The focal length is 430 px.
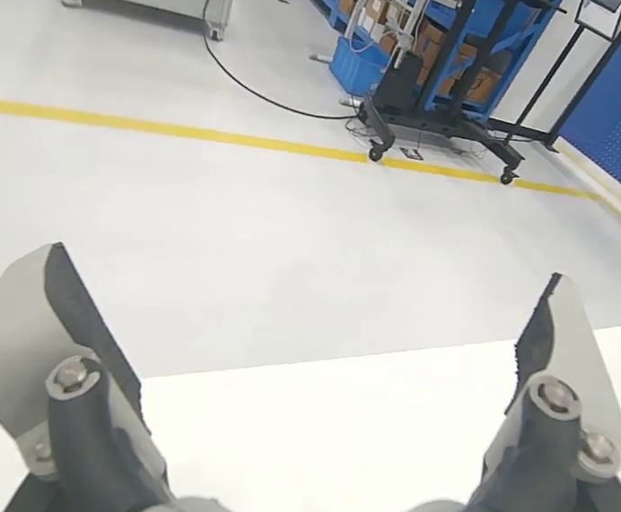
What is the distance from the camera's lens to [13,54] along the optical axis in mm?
1774

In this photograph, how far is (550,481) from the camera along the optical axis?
0.227 ft

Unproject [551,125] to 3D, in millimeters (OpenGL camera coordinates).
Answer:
(2014, 1095, -3488)

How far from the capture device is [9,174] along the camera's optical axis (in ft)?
4.190

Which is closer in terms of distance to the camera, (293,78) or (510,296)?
(510,296)

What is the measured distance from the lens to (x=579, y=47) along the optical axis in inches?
116.98

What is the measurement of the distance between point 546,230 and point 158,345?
2.112 m

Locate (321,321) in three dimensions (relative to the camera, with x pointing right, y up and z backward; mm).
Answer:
(33, -192, -1266)

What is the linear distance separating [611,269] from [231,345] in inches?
84.52

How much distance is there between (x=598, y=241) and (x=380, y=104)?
1513 millimetres

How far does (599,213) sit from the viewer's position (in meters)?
2.789

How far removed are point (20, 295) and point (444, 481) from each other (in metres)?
0.370

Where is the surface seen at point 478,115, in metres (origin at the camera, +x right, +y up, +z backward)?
(1.218, 1.020, -3.054)

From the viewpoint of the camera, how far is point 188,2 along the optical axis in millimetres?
2526

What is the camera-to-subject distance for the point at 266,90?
7.814 feet

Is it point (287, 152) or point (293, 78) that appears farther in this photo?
point (293, 78)

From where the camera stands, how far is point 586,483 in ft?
0.249

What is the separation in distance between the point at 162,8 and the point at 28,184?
1.751m

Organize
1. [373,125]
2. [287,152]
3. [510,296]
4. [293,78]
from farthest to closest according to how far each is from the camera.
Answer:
[293,78]
[373,125]
[287,152]
[510,296]

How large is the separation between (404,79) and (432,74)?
21.6cm

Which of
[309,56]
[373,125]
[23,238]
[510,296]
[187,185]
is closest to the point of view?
[23,238]

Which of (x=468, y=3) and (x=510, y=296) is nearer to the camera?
(x=510, y=296)

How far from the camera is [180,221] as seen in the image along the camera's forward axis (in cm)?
137.8
